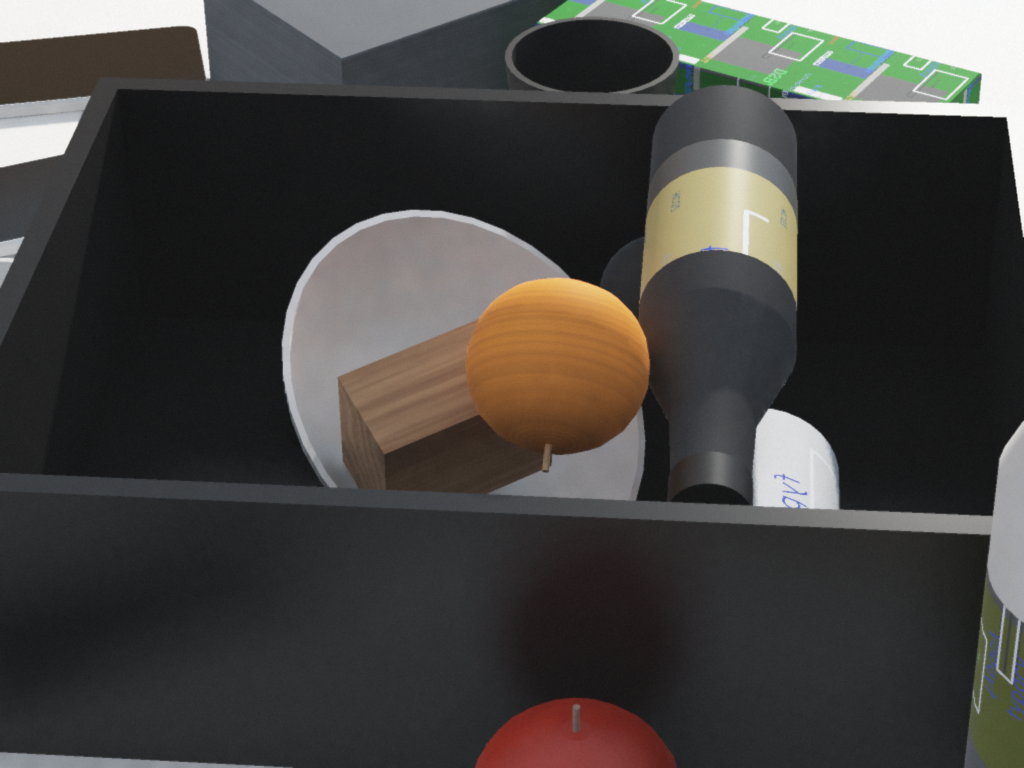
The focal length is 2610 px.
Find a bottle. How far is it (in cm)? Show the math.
Location: (719, 283)
Edge pixels: (640, 295), (796, 295)
Size in pixels = 796 - 640 = 156 px
Real size ≈ 5.9 cm
Distance = focal length * real size / size in pixels = 2610 * 5.9 / 156 = 98.7 cm
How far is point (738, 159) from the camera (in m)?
1.026
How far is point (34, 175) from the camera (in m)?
1.292
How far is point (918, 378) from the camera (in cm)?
114.5
